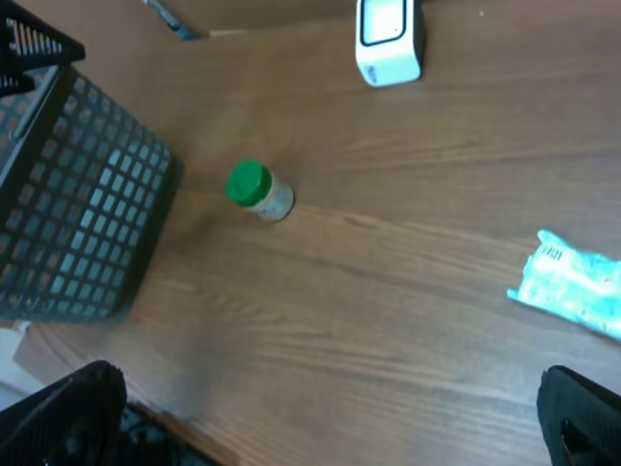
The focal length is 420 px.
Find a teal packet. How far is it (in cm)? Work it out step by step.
Position in the image: (591, 289)
Edges: (574, 322), (601, 256)
Apparent size = √((601 − 574)² + (322 − 256)²) = 71 px
True size ≈ 6.9 cm
Distance = focal length × true size / apparent size = 420 × 6.9 / 71 = 40.8 cm
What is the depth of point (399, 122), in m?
0.610
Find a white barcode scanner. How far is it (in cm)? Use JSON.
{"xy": [390, 38], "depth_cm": 58.6}
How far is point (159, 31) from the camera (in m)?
1.075
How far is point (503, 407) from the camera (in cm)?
41.6
